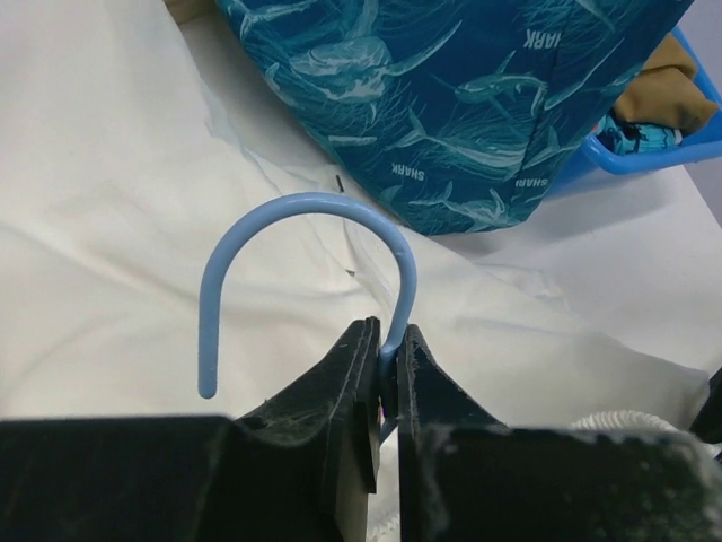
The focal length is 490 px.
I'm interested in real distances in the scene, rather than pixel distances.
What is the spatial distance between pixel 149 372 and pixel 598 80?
29.9 centimetres

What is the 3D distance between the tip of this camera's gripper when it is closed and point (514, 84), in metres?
0.174

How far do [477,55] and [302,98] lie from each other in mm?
140

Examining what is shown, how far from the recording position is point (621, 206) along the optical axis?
0.585 m

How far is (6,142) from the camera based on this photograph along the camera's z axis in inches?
12.29

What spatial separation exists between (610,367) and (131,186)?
32.9 centimetres

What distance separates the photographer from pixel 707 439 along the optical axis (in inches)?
8.42

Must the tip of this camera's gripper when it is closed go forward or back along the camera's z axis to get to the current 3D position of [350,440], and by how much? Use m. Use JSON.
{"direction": "back", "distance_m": 0.067}

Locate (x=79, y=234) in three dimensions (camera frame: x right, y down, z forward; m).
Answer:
(-0.168, -0.022, 0.309)

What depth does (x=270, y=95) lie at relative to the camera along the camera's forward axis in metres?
0.413

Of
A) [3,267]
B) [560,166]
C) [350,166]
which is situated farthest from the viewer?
[350,166]

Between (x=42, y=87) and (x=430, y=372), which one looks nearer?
(x=430, y=372)

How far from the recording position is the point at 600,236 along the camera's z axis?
21.30 inches

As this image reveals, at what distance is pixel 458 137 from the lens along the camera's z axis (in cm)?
30.1

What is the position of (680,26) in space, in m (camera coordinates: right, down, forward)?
(0.493, -0.377, 0.709)

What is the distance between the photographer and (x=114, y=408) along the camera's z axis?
0.917 ft

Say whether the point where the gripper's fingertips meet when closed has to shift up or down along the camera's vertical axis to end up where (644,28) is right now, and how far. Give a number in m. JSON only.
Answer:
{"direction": "up", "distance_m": 0.135}

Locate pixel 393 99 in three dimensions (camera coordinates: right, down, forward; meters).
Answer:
(0.020, -0.104, 0.297)

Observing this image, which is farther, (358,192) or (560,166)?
(358,192)

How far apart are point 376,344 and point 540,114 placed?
20.5cm

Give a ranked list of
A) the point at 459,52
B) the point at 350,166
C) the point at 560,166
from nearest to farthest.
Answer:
the point at 459,52 → the point at 560,166 → the point at 350,166

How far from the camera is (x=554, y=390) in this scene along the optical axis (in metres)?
0.314

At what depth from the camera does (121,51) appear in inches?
14.14

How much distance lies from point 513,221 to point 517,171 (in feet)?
0.239

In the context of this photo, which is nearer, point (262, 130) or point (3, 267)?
point (3, 267)

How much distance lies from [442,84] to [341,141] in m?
0.110

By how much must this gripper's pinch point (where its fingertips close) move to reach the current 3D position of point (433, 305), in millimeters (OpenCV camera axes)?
(51, 10, 249)
